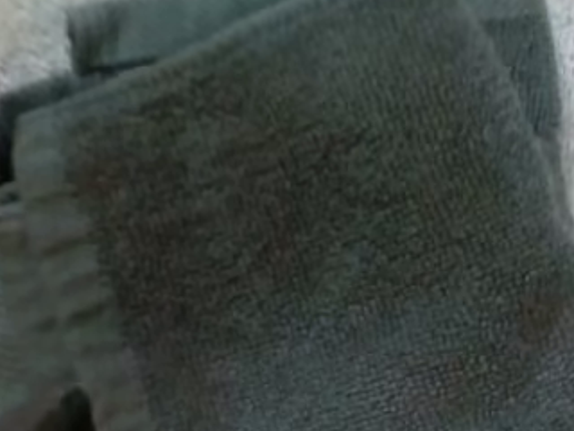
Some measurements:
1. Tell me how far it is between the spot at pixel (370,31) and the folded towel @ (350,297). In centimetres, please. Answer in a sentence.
I'd say 6.3 centimetres.
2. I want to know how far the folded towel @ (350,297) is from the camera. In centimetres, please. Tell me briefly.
Roughly 25.9 centimetres.
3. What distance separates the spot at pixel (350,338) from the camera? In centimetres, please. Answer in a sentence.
The spot at pixel (350,338) sits about 25.9 centimetres away.
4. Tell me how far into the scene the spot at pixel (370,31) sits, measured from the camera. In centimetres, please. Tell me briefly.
24.6 centimetres or so.
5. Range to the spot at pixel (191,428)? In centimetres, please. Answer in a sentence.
It's about 26.1 centimetres away.
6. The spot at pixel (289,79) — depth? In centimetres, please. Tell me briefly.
Depth: 25.6 centimetres.
